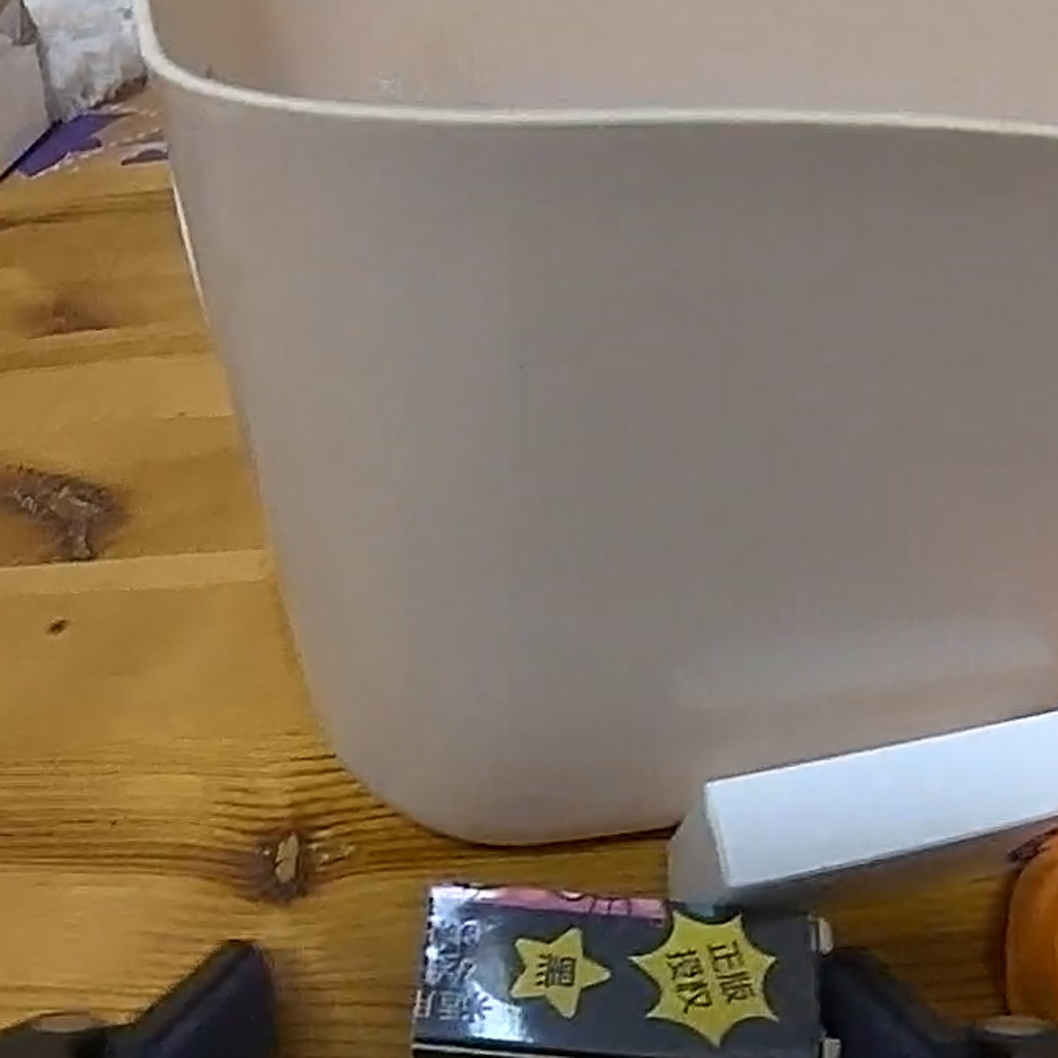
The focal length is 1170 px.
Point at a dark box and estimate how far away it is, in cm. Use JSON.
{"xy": [556, 1013], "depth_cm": 14.0}
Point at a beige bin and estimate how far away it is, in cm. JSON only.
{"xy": [765, 310], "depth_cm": 10.3}
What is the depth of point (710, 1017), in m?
0.140
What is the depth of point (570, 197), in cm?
9.1
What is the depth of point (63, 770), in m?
0.195
